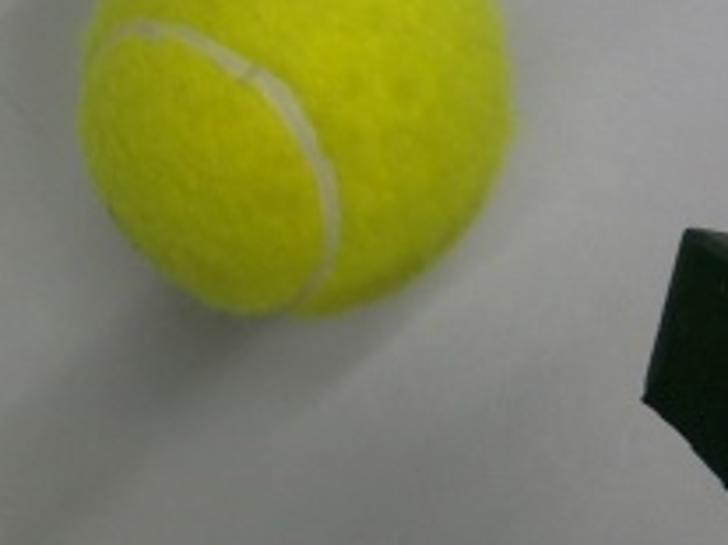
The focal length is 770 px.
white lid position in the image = can't see any white lid
lens-to-loose ball at (297, 96) distance = 9 cm
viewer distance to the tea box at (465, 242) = not found
